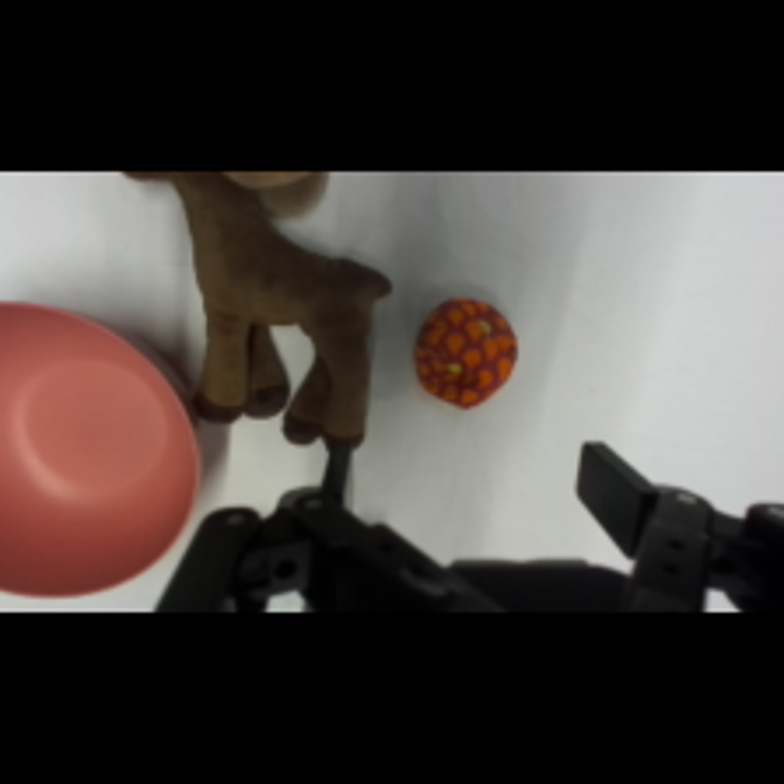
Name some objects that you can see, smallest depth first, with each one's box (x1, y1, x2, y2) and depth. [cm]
brown plush toy: [126, 172, 392, 448]; 22.7 cm
orange patterned ball: [416, 301, 518, 410]; 25.0 cm
pink bowl: [0, 304, 200, 598]; 29.4 cm

